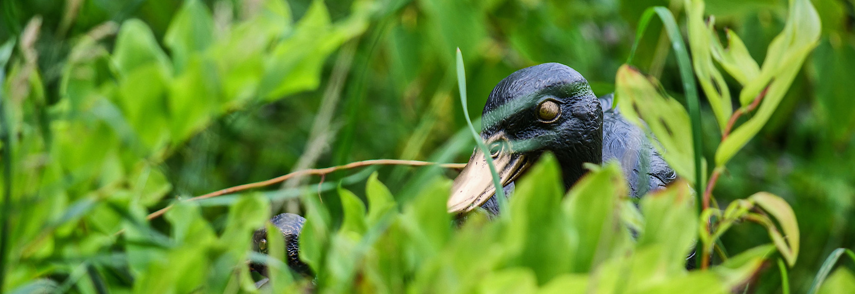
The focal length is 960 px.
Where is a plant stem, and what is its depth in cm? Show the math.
Pixel: (309, 171)
Edge pixels: (148, 218), (463, 164)
Span in the image = √((463 − 148)² + (218 − 164)²) = 320 px
Actual span ≈ 33.2 cm
Depth = focal length × actual span / span in the image = 960 × 33.2 / 320 = 99.6 cm
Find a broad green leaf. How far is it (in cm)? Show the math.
Pixel: (539, 222)
Edge pixels: (539, 159), (541, 282)
Span in the image = √((541 − 539)² + (282 − 159)²) = 123 px
Actual span ≈ 9.1 cm
Depth = focal length × actual span / span in the image = 960 × 9.1 / 123 = 71.0 cm
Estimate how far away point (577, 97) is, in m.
1.136
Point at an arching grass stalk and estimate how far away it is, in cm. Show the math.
Pixel: (475, 132)
Edge pixels: (458, 48), (502, 209)
Span in the image = √((502 − 458)² + (209 − 48)²) = 167 px
Actual span ≈ 14.4 cm
Depth = focal length × actual span / span in the image = 960 × 14.4 / 167 = 82.8 cm
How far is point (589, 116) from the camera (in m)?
1.162
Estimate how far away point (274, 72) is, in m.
1.438
